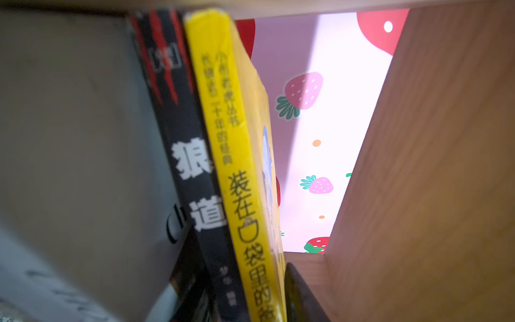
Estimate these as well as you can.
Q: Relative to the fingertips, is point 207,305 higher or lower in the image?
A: Lower
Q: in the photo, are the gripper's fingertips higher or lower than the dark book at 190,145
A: Lower
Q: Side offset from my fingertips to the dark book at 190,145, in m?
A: Left: 0.017 meters
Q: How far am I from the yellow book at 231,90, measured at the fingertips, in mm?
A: 84 millimeters
